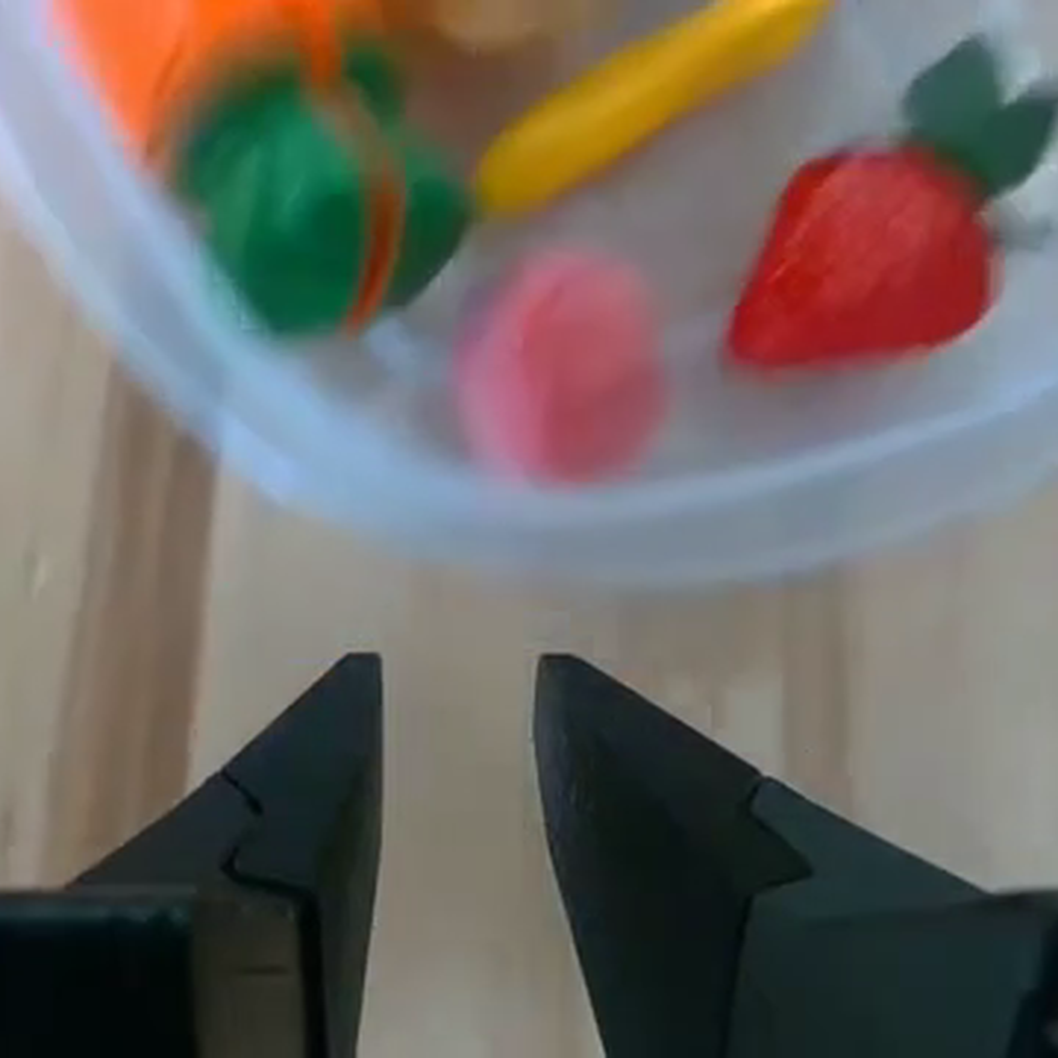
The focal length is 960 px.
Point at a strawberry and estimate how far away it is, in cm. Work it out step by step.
Position in the image: (874, 268)
Edges: (795, 176), (998, 256)
Apparent size = √((998 − 795)² + (256 − 176)²) = 218 px
Real size ≈ 2.9 cm
Depth = focal length × real size ÷ apparent size = 960 × 2.9 ÷ 218 = 12.8 cm
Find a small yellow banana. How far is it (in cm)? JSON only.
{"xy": [627, 92], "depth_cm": 14.4}
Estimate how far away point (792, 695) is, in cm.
14.7
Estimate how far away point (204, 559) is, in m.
0.140
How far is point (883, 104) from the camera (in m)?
0.163
